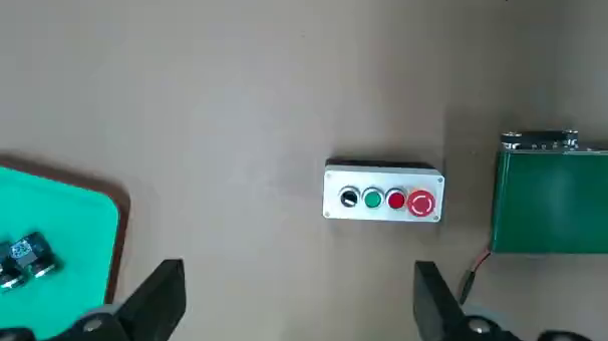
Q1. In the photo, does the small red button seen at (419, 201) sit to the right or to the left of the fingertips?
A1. Right

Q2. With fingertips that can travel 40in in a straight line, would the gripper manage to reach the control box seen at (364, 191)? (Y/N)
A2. Y

